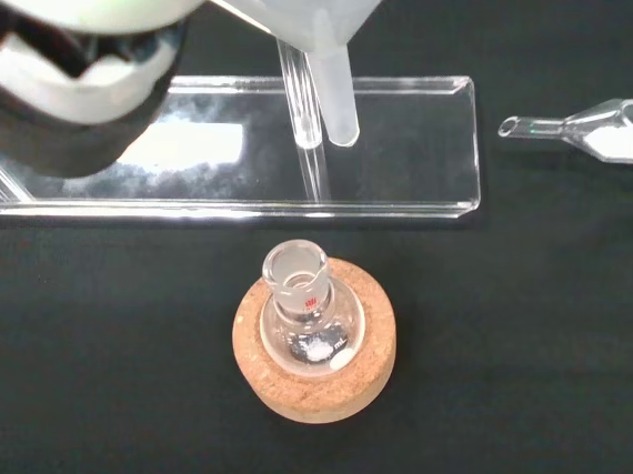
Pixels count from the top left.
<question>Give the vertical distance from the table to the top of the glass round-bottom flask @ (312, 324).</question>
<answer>9.1 centimetres.</answer>
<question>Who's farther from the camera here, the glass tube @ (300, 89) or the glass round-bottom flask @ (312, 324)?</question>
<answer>The glass tube.</answer>
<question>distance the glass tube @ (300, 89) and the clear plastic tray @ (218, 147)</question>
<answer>7.2 centimetres.</answer>
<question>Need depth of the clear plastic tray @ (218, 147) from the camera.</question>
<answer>40.7 centimetres.</answer>
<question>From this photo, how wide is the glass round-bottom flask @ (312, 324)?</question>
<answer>4.6 centimetres.</answer>
